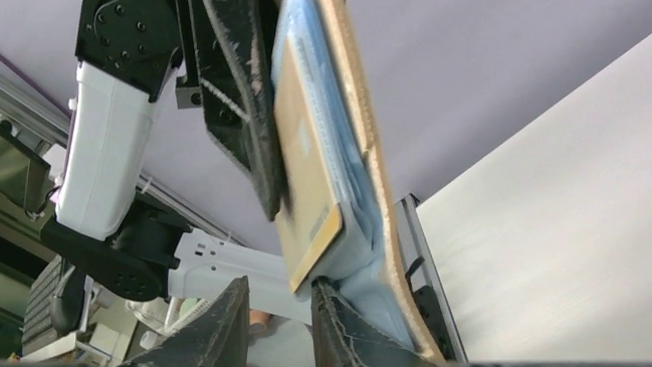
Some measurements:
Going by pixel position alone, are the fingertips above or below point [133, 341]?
above

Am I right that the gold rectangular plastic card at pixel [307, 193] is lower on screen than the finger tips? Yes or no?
no

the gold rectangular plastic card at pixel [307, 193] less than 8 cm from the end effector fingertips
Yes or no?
yes

